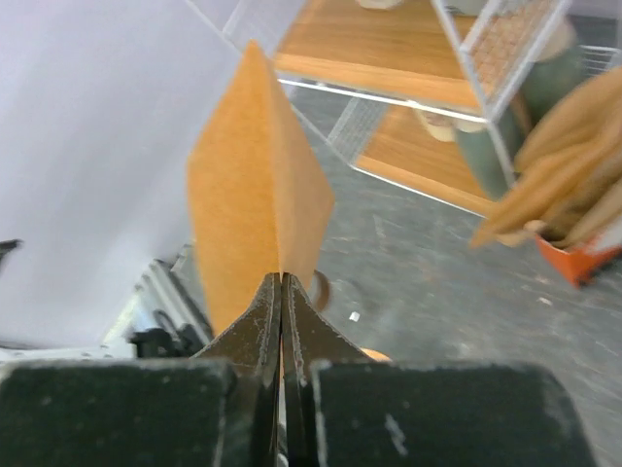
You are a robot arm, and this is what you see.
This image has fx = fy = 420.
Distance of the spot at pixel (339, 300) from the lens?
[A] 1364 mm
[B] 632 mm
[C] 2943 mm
[B]
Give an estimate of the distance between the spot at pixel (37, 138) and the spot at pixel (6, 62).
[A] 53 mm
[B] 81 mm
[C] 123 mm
[C]
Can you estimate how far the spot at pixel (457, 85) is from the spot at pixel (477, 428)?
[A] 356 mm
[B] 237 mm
[A]
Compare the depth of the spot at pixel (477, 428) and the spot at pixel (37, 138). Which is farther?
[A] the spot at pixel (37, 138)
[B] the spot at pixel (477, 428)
[A]
